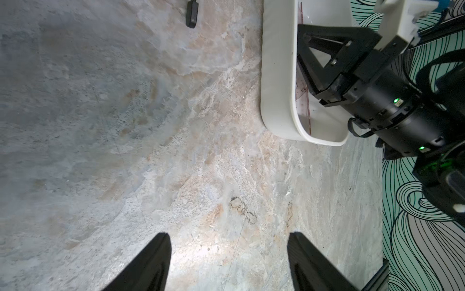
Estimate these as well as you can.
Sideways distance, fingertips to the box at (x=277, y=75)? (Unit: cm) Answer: right: 6.1 cm
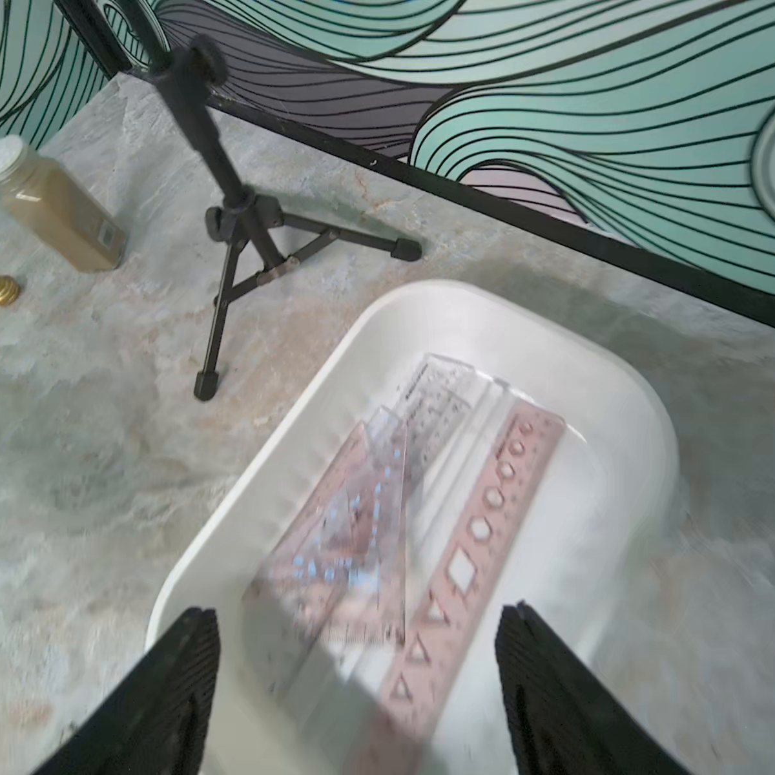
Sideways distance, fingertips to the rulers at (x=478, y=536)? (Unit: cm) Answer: right: 7.2 cm
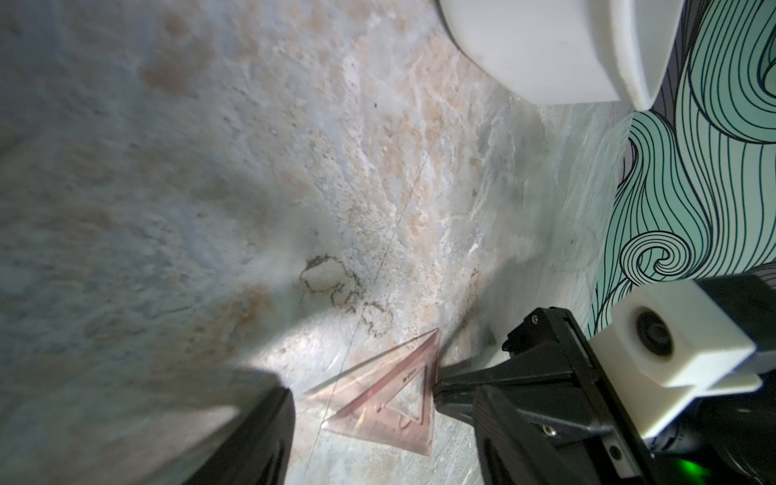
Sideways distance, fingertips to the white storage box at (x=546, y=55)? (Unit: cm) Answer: right: 6.5 cm
